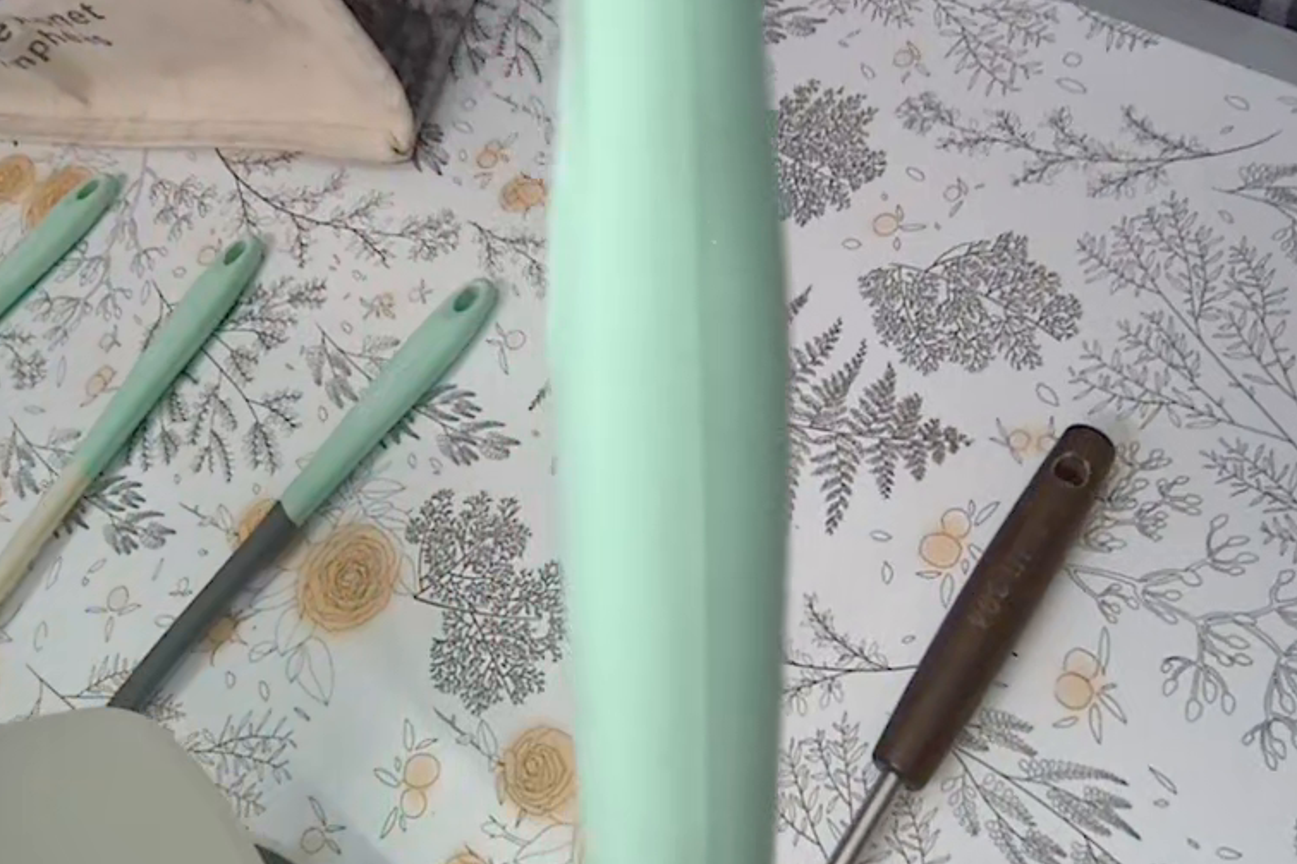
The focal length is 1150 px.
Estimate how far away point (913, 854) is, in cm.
33.9
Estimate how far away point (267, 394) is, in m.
0.467
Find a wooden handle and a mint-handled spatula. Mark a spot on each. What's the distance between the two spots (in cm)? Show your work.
Wooden handle: at (969, 646), depth ~ 33.9 cm
Mint-handled spatula: at (672, 316), depth ~ 5.9 cm
Difference in the image plane ~ 9.6 cm
Depth difference = 33.9 - 5.9 = 28.0 cm
Total distance = sqrt(difference in the image plane**2 + depth difference**2) = sqrt(9.6**2 + 28.0**2) = 29.6 cm
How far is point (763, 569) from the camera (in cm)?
6.4
